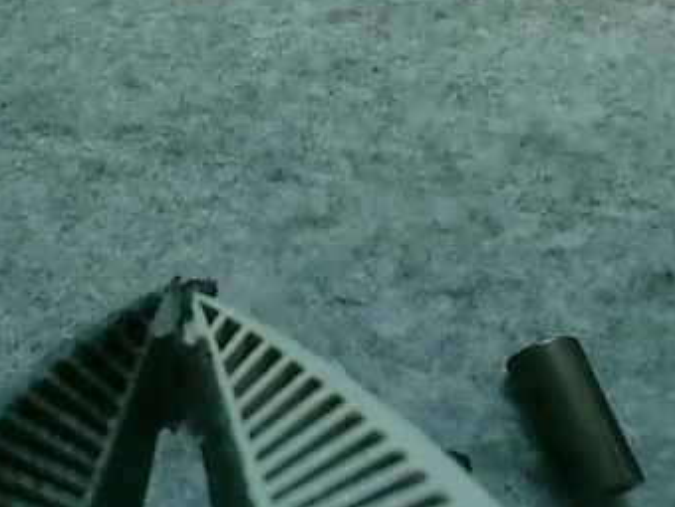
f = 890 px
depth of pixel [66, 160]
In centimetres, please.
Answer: Approximately 25.2 centimetres.
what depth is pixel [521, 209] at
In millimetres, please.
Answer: Approximately 249 millimetres.
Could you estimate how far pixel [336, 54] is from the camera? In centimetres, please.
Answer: 27.2 centimetres, roughly.
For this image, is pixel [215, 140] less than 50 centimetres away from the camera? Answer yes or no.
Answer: Yes
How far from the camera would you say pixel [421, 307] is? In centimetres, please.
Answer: 23.6 centimetres or so.
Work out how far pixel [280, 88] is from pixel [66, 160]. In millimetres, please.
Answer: That's roughly 67 millimetres.
